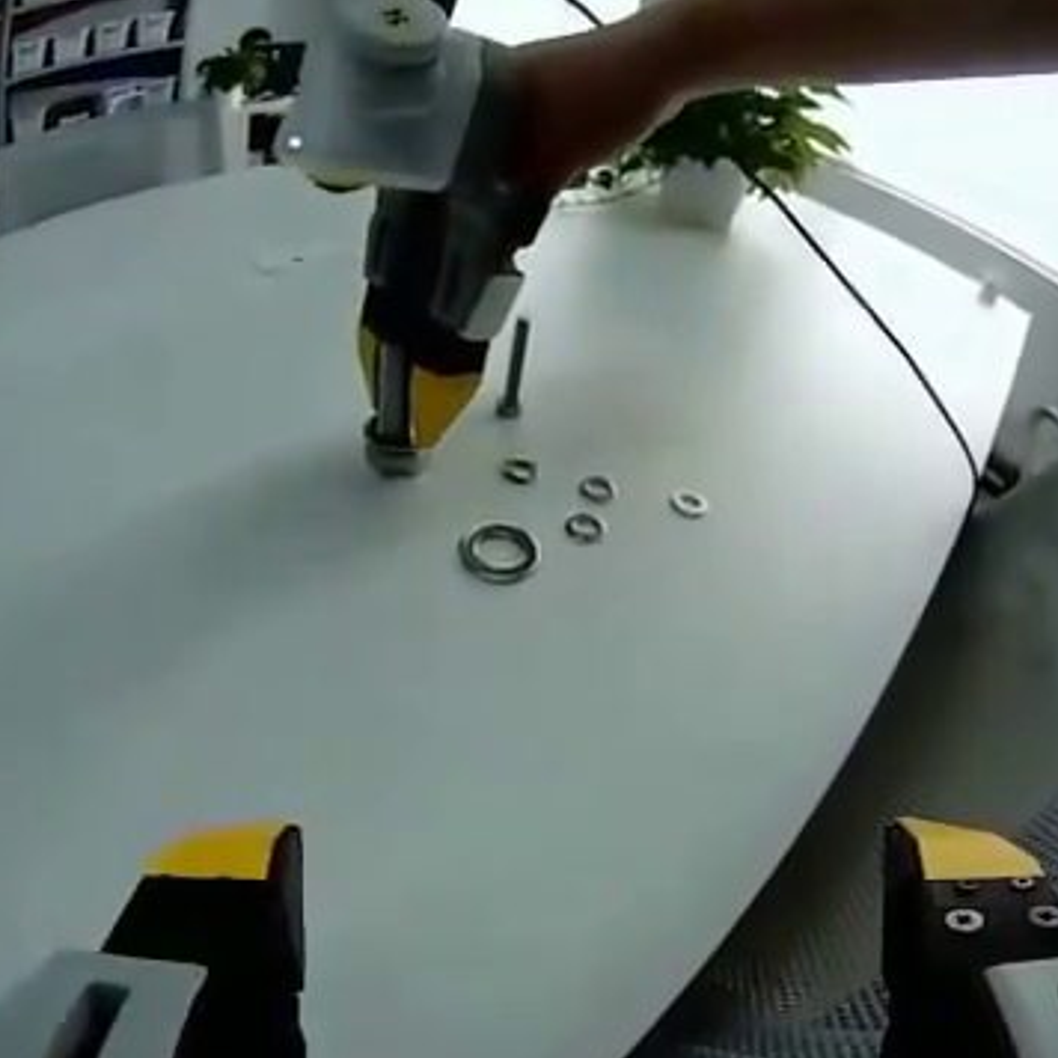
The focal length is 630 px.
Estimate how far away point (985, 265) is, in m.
1.79
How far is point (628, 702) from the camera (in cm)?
23.2
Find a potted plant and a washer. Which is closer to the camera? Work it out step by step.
Potted plant: at (762, 129), depth: about 76.7 cm
Washer: at (485, 533), depth: about 28.2 cm
Depths: 28.2 < 76.7
Answer: washer
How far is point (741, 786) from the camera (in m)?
0.21
